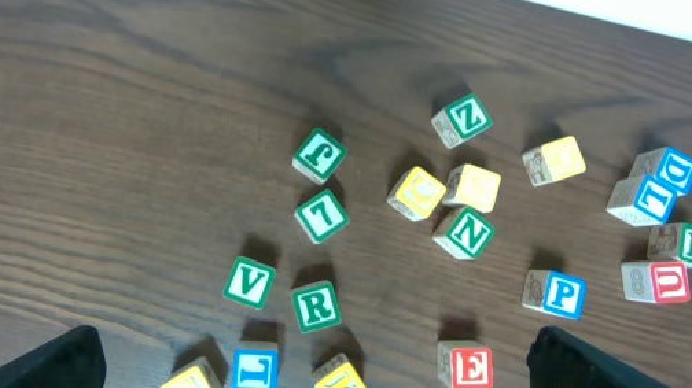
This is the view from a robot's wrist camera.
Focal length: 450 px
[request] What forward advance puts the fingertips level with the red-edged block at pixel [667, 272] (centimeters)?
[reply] About 21.1 cm
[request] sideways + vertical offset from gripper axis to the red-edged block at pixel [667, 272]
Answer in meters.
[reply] 0.276 m to the right, then 0.131 m down
